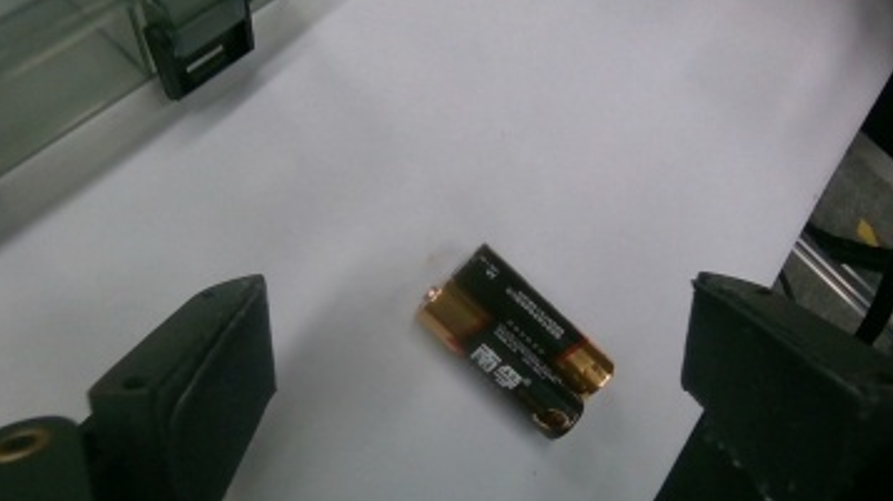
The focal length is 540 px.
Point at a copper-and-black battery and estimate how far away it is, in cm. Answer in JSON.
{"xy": [487, 312], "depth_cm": 14.1}
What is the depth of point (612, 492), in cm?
15.3
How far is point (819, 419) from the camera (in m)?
0.07
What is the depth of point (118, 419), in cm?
6.1
